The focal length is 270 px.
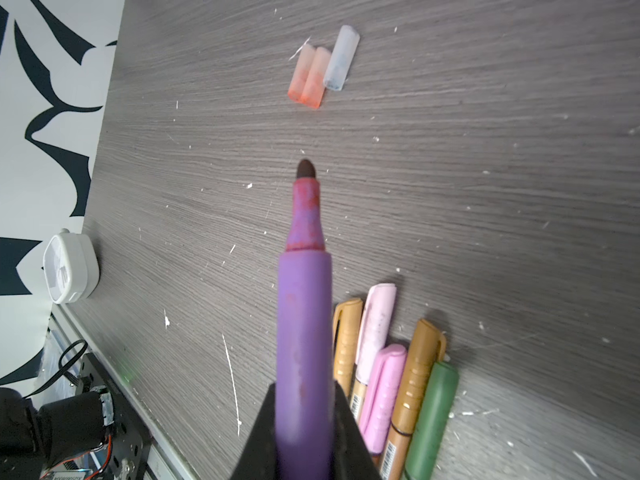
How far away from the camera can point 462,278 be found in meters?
0.153

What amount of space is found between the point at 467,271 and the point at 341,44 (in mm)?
166

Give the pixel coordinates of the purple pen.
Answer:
(304, 315)

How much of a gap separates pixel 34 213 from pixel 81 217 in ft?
0.229

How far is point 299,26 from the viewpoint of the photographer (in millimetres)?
235

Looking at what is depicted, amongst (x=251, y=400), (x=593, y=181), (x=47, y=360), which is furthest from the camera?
(x=47, y=360)

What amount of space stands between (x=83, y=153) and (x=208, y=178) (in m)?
0.413

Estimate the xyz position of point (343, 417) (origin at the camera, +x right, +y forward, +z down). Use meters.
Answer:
(0.006, 0.073, 0.045)

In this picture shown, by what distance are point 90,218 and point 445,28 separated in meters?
0.565

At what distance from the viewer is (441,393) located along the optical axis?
13.7cm

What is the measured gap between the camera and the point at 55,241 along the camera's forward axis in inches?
15.40

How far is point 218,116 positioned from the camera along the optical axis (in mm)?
283

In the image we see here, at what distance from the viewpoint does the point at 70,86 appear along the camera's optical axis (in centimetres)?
46.3

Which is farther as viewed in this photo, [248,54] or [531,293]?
[248,54]

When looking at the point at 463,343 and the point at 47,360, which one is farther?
the point at 47,360

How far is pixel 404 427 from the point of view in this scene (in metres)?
0.149

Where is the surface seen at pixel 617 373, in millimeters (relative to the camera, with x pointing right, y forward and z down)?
(125, 121, 53)

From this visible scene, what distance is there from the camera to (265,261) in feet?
0.751
